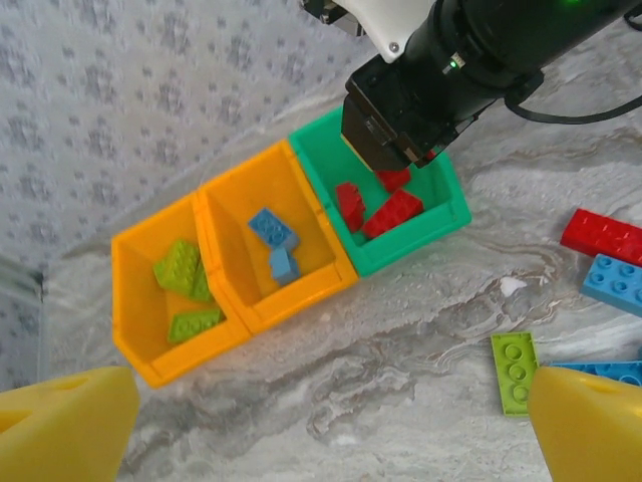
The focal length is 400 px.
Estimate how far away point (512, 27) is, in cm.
15.6
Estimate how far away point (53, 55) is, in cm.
45.7
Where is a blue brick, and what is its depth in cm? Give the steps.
Location: (284, 265)
Opposite edges: (272, 271), (295, 259)
Size in the image = √((295 - 272)² + (271 - 259)²) = 26 px
Actual size ≈ 2.9 cm
Depth = focal length · actual size / size in the image = 400 · 2.9 / 26 = 44.6 cm
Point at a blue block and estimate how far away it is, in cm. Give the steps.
Location: (614, 281)
Opposite edges: (610, 305), (627, 263)
Size in the image = √((627 - 610)² + (305 - 263)²) = 45 px
Actual size ≈ 3.6 cm
Depth = focal length · actual size / size in the image = 400 · 3.6 / 45 = 32.0 cm
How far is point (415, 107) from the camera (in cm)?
22.4
